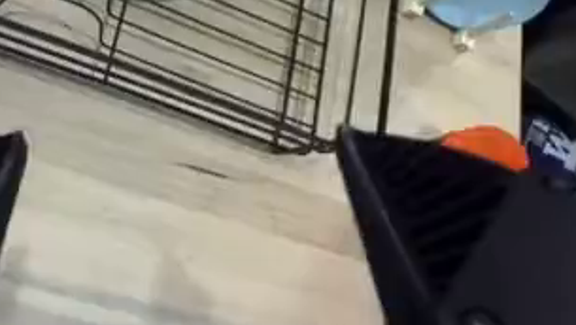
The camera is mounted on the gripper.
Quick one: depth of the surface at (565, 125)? The surface at (565, 125) sits about 230.0 cm away.
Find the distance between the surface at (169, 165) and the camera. Looks like 55.2 cm.
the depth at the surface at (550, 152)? Around 228.2 cm.
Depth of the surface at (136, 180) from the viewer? 53.5 cm or so.
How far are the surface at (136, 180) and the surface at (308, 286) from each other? I'd say 17.2 cm.
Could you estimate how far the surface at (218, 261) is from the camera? Maybe 56.0 cm.
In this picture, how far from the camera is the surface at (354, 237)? It's about 63.3 cm away.
